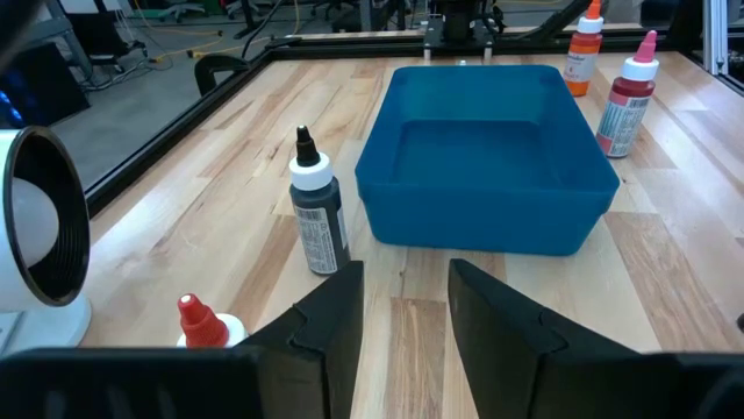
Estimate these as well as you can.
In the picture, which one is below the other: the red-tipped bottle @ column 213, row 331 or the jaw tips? The red-tipped bottle @ column 213, row 331.
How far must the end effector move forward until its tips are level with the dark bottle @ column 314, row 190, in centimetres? 14.5 cm.
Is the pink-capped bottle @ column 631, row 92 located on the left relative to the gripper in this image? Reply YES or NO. NO.
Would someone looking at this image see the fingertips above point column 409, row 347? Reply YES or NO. YES.
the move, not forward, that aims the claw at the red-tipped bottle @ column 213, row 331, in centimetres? 7.0 cm to the left, 3.4 cm down.
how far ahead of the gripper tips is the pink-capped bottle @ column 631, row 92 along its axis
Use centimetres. 27.3 cm.
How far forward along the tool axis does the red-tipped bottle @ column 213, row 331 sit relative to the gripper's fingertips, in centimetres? 1.9 cm.
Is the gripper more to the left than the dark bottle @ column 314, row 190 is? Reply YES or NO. NO.
